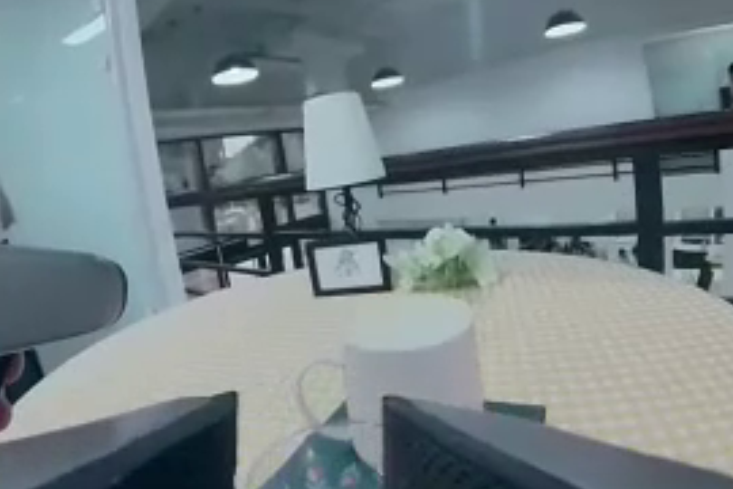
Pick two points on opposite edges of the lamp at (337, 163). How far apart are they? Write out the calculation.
Actual span ~ 14.2 cm
Endpoints: (305, 163), (381, 163)
Apparent span = 381 - 305 = 76 px
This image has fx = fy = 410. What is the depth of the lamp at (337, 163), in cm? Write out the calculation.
Depth = focal length * actual span / apparent span = 410 * 14.2 / 76 = 76.6 cm
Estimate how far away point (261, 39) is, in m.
4.961
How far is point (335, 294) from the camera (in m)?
0.761
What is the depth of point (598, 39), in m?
4.210
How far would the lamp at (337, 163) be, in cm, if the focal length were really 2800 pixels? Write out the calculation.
Depth = focal length * actual span / apparent span = 2800 * 14.2 / 76 = 523.2 cm
